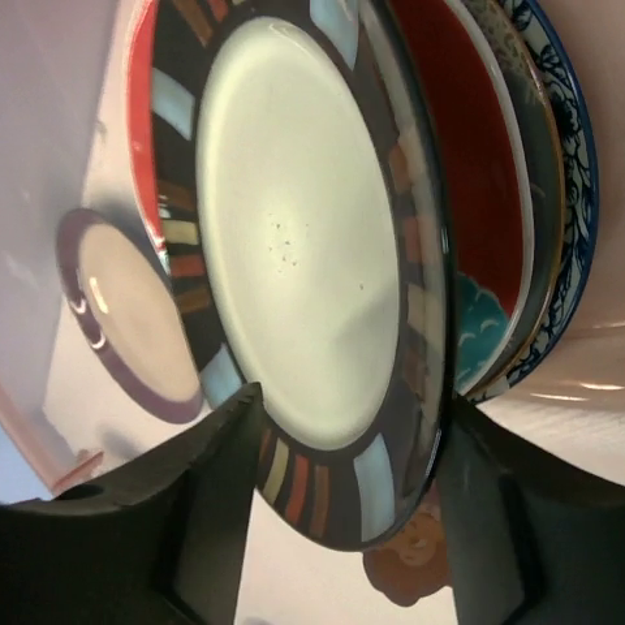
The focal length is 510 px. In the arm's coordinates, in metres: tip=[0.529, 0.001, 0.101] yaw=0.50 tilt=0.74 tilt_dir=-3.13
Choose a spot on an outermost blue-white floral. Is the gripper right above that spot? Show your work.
Outermost blue-white floral: pixel (572, 169)
Going straight down, the gripper lands at: (503, 267)
Gap right in the image ≈ 0.027 m
Gap up in the image ≈ 0.052 m
Image right, in the arm's axes = (cos(yaw), sin(yaw)) = (cos(0.50), sin(0.50)) = (0.878, 0.479)
Image up, in the arm's axes = (-sin(yaw), cos(yaw)) = (-0.479, 0.878)
Move = gap right × image right + gap up × image up = 0.027 × (0.878, 0.479) + 0.052 × (-0.479, 0.878) = (-0.001, 0.059) m
Goal = tip + move = (0.529, 0.001) + (-0.001, 0.059) = (0.528, 0.060) m
Length of the move = √((-0.001)² + 0.059²) = 0.059 m
Lined up (within 0.02 m)? 0.059 ≥ 0.02, so no
